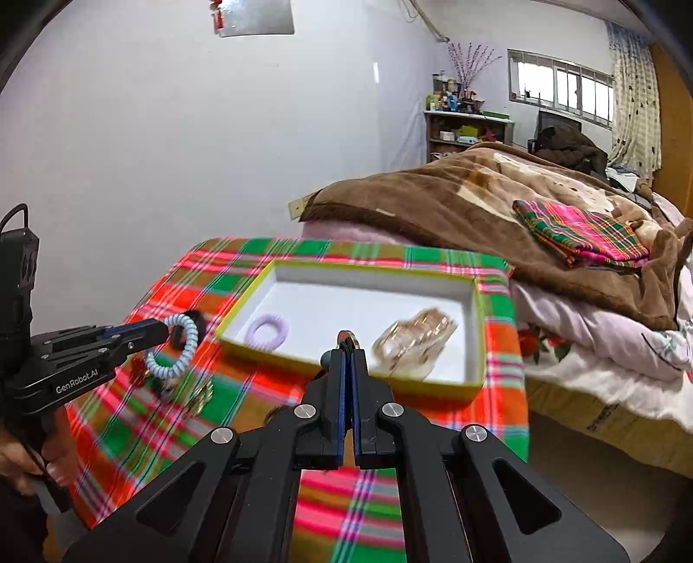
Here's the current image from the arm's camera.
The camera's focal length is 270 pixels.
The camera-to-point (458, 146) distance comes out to 1893 mm.
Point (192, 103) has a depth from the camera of 678 mm.
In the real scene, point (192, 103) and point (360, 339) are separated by 1016 mm, point to point.
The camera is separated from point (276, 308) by 343 mm.
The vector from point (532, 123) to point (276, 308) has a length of 2603 mm.
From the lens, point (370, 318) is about 311 mm away.
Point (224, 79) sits 714 mm from the camera.
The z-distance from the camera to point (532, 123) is 1555 mm.
